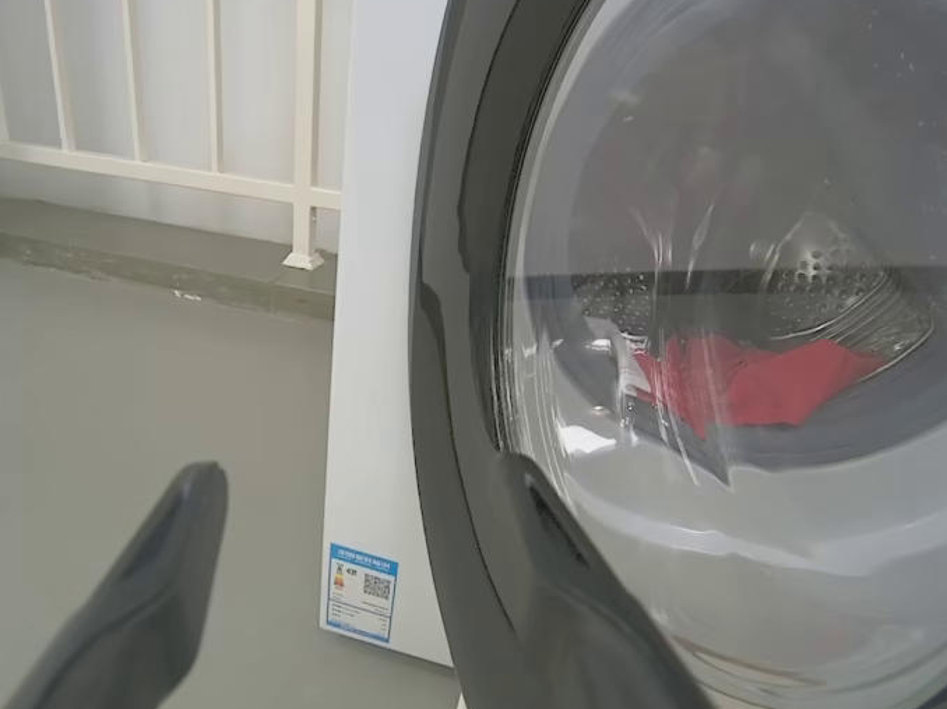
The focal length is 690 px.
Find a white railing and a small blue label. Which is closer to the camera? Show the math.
White railing: at (129, 53), depth ≈ 112.9 cm
Small blue label: at (359, 588), depth ≈ 60.6 cm
Comparison: 60.6 < 112.9
Closer: small blue label
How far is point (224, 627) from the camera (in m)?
0.66
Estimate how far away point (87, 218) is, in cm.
136.4
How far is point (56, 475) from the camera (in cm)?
82.1
